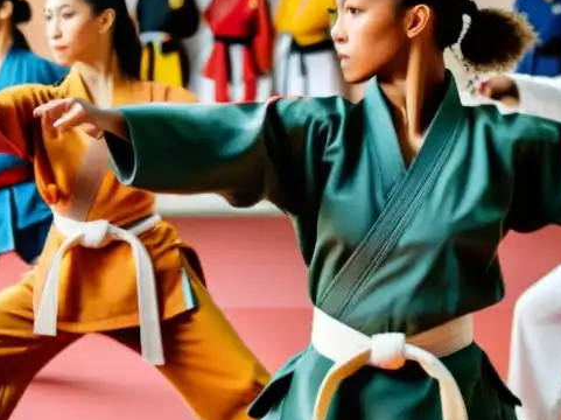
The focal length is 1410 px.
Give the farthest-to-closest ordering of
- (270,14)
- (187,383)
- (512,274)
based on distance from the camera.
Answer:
(270,14)
(512,274)
(187,383)

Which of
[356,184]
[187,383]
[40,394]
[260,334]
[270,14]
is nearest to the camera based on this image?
[356,184]

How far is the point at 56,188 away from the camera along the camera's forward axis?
2833 mm

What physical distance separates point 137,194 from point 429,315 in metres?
1.22

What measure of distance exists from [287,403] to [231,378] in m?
0.96

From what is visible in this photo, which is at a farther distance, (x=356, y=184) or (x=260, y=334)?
(x=260, y=334)

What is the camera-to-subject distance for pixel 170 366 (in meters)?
2.89

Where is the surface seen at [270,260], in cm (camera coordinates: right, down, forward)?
(-5, 22, 624)

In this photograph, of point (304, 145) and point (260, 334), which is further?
point (260, 334)

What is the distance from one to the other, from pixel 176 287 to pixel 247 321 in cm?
211

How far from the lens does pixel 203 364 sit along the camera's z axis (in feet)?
9.39

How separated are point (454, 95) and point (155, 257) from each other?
3.86 feet

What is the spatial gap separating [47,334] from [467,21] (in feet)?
4.11

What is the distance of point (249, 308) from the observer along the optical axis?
17.1ft

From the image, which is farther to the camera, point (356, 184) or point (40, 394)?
point (40, 394)

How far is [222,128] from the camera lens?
1804 millimetres

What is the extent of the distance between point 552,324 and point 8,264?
347 cm

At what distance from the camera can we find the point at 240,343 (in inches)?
114

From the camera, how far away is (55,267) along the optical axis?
2864 millimetres

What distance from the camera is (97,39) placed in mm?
2941

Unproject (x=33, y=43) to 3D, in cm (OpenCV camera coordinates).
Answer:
(-155, -104, 895)

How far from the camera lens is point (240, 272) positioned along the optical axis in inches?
235

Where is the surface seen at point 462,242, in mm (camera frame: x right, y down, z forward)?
(230, 41, 1772)
